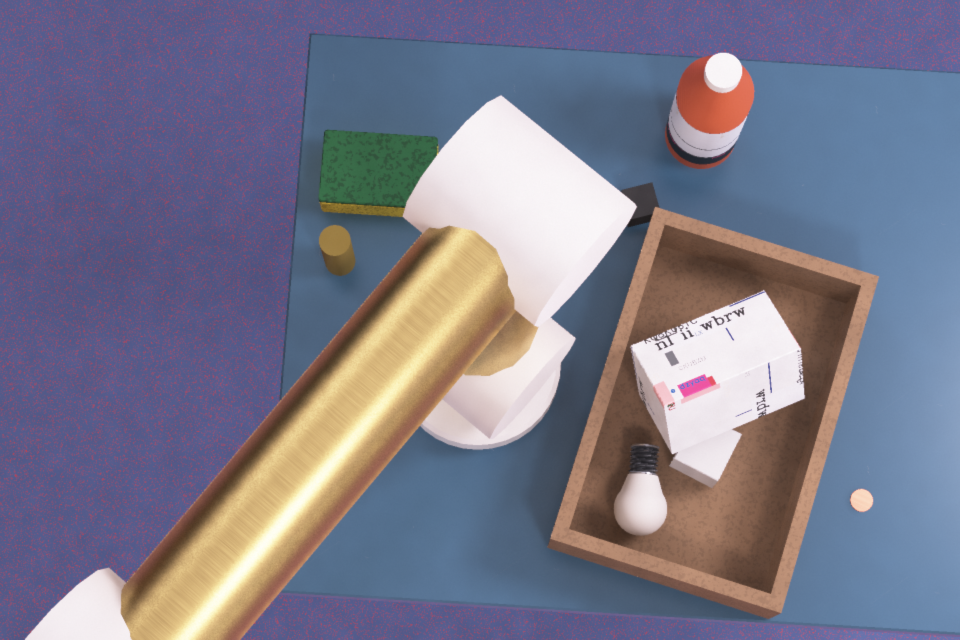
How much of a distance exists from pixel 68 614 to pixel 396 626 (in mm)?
1380

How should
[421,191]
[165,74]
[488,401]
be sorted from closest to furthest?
1. [421,191]
2. [488,401]
3. [165,74]

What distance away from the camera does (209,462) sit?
2776 mm

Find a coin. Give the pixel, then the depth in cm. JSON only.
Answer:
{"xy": [861, 500], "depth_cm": 182.6}

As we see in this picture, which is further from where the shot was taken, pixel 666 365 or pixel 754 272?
pixel 754 272

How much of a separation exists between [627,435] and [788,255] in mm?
210

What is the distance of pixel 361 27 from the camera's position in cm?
290.1

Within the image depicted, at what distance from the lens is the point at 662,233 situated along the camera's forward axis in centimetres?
183.1

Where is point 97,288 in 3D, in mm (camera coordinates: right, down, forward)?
(-515, -42, 2824)

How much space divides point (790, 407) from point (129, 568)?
3.904ft

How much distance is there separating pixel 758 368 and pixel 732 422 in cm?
6.6

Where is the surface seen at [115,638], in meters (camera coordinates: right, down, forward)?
(-0.239, 0.209, 1.378)

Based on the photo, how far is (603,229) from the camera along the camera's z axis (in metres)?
1.396

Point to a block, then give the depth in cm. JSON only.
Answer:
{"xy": [707, 457], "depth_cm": 178.4}

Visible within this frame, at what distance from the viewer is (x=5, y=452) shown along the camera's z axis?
109.37 inches

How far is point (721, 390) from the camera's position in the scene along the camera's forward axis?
1.728 meters

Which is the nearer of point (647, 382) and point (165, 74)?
point (647, 382)

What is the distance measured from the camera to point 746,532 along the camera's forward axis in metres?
1.819

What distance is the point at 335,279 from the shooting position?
1867 millimetres
